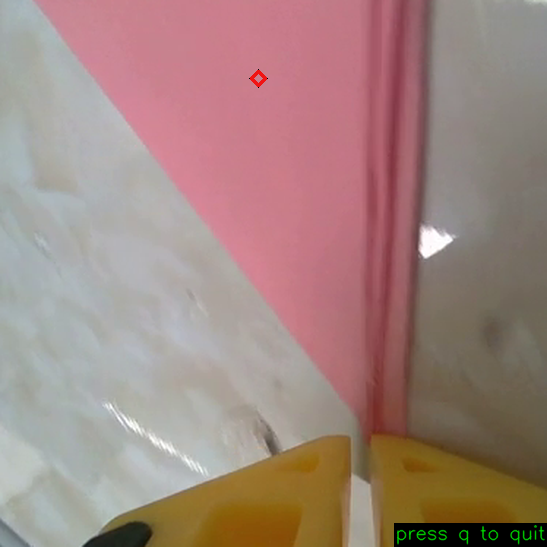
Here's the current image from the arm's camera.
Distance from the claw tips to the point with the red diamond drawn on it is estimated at 62 mm.
